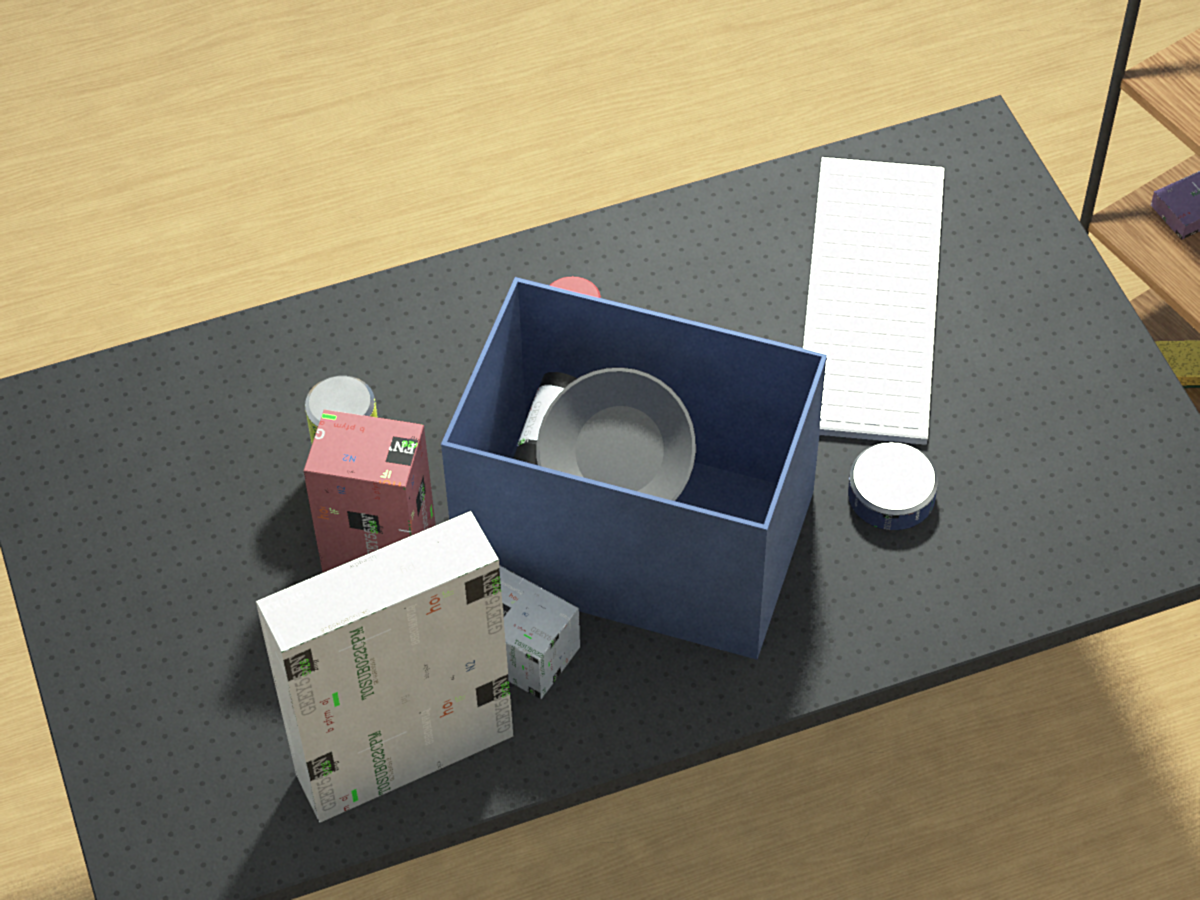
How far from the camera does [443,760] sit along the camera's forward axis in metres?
2.286

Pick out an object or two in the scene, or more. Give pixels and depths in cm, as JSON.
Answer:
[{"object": "plate", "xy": [620, 433], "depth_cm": 233.5}]

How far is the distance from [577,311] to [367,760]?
1.511ft

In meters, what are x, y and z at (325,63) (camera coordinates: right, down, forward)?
(-0.422, -0.594, 3.876)

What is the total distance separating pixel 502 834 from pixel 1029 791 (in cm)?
65.7

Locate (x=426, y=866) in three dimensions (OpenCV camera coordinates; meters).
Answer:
(-0.212, 0.510, 3.090)

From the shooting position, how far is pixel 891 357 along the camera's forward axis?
254.0 centimetres

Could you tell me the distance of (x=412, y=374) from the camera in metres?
2.557

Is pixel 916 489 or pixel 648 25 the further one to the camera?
pixel 648 25

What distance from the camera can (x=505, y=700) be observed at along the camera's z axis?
2.256 m

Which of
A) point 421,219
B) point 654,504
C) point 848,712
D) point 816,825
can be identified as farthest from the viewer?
point 421,219

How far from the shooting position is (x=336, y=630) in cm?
203.6

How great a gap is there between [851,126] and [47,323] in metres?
1.219

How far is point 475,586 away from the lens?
82.09 inches

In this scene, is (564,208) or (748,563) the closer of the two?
(748,563)

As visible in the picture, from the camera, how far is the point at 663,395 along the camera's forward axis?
2.316 metres

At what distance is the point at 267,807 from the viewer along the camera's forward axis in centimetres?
227.5

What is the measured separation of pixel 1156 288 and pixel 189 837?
5.137 feet
